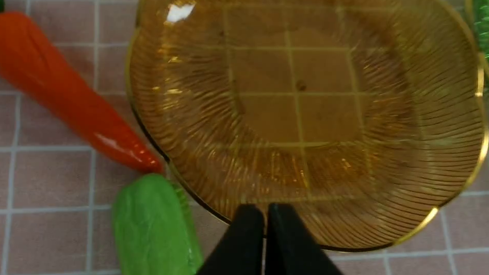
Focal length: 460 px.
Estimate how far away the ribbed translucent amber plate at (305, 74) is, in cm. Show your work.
Real span ≈ 24.3 cm
Edges: (127, 76), (481, 103)
Apparent span = √((481 − 127)² + (103 − 76)²) = 355 px
Depth = focal length × real span / apparent span = 460 × 24.3 / 355 = 31.5 cm
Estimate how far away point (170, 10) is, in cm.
32.3
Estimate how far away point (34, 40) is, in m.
0.287
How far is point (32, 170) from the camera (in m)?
0.295
